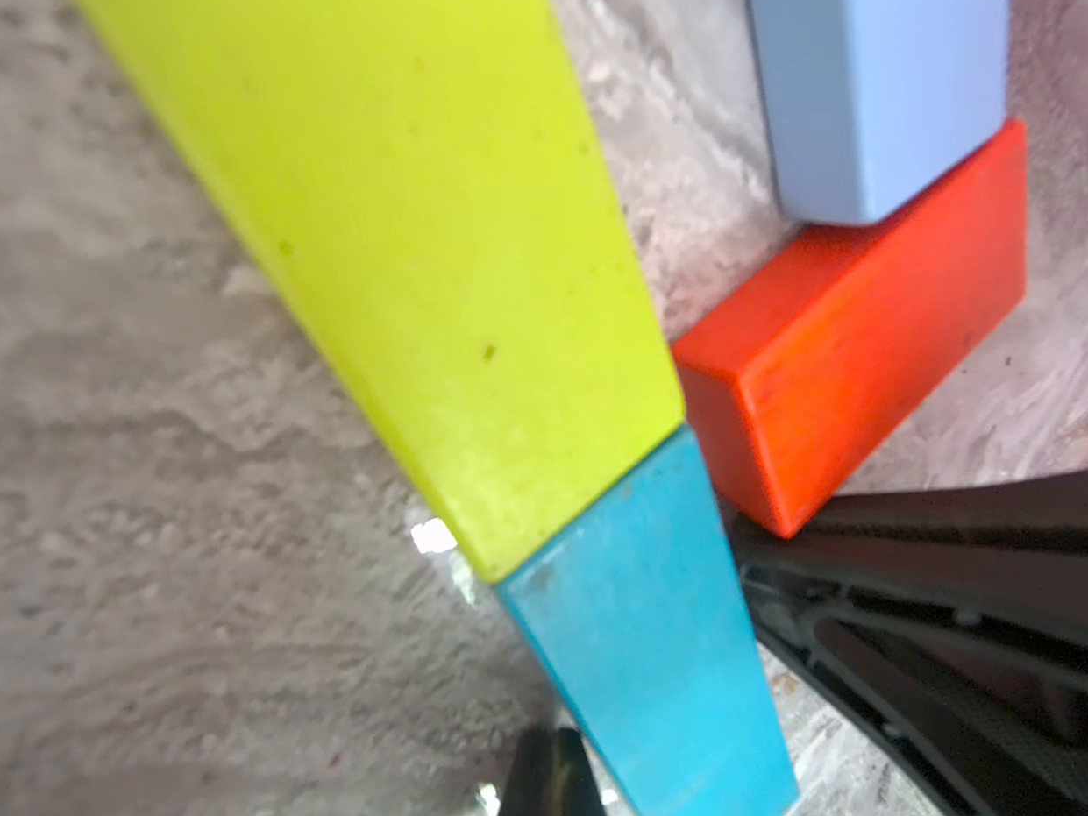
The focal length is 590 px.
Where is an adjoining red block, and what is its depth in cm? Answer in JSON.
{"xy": [817, 356], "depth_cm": 7.7}
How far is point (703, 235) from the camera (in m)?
0.081
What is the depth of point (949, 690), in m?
0.092
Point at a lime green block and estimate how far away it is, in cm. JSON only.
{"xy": [338, 46], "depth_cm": 4.2}
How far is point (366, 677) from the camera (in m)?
0.076
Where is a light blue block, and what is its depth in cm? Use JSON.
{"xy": [624, 600], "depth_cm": 7.3}
